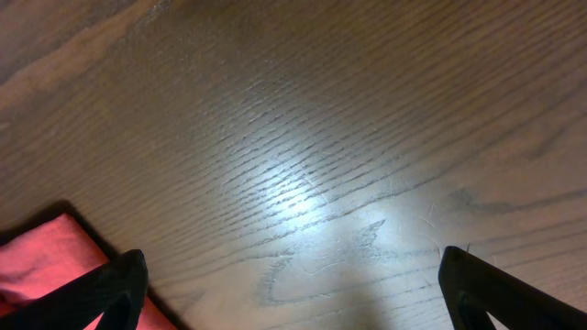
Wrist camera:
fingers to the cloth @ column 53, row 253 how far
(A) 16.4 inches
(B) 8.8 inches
(B)
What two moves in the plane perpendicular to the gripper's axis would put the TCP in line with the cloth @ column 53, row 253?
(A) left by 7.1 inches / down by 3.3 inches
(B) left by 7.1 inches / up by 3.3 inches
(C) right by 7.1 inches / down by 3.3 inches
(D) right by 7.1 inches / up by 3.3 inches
(A)
